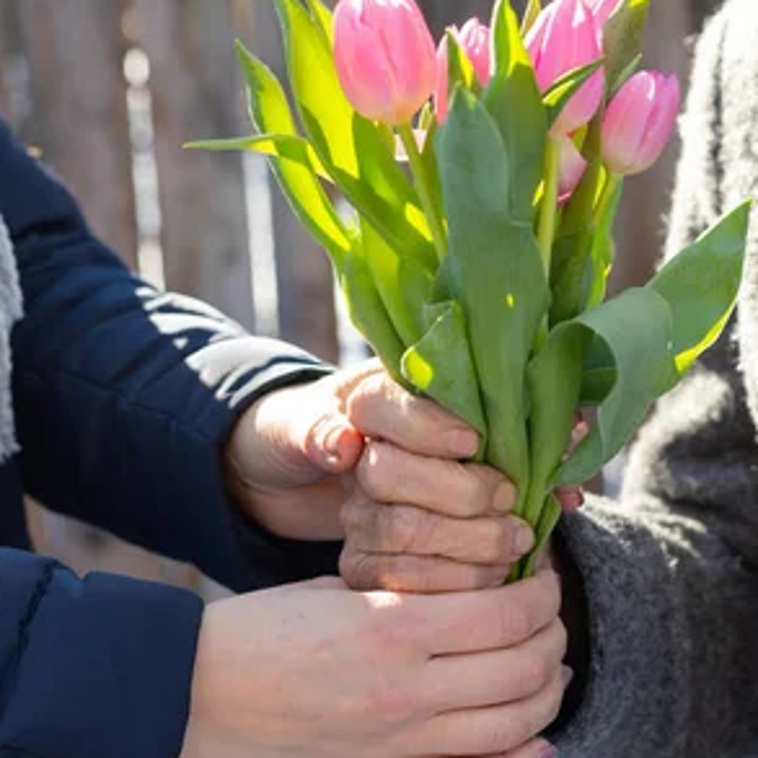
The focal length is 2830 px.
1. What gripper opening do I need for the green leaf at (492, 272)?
~0.04 metres
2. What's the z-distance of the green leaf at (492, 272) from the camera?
~1.21 metres
